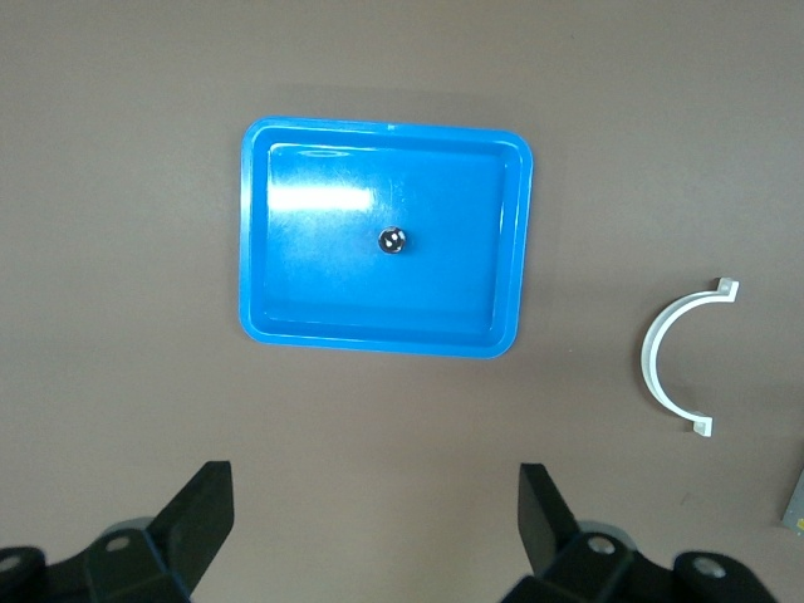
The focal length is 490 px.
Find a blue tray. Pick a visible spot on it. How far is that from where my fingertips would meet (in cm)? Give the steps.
Where the fingertips would meet: at (375, 491), depth ≈ 16.4 cm
Blue tray: at (314, 295), depth ≈ 60.4 cm
Forward = object depth − fingertip depth = 60.4 − 16.4 = 44.0 cm
Right of the fingertips ≈ -10.3 cm
Down from the fingertips ≈ -7.6 cm
Total distance = √(forward² + right² + down²) = √(44.0² + (-10.3)² + (-7.6)²) = 45.8 cm
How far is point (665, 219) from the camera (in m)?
0.588
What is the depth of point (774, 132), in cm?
57.2
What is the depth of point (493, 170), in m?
0.581
